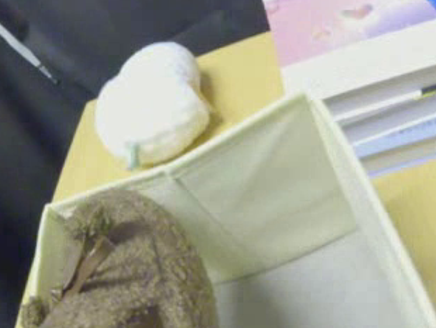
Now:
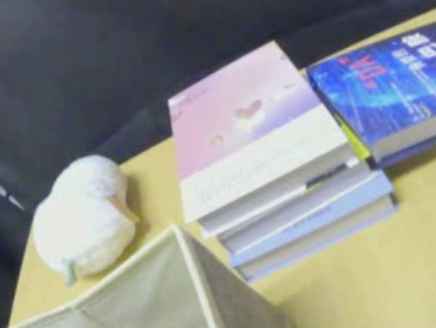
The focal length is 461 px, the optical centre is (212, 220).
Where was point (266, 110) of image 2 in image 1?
[379, 14]
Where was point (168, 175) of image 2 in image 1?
[251, 69]
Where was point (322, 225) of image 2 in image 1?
[428, 137]
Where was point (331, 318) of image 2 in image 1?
[425, 236]
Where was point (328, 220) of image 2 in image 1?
[435, 132]
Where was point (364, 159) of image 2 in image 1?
out of view
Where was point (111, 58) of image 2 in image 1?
out of view
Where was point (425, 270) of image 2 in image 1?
out of view
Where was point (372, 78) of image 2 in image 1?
out of view
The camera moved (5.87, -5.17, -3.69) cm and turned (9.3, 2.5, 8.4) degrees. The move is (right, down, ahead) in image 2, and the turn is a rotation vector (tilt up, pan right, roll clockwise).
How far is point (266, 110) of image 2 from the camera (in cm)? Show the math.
Same point in image 1: (379, 14)
Lens distortion: too large to triangulate
Depth ≈ 45.4 cm
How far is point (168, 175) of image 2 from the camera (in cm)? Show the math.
Same point in image 1: (251, 69)
Lens distortion: too large to triangulate
Depth ≈ 67.8 cm
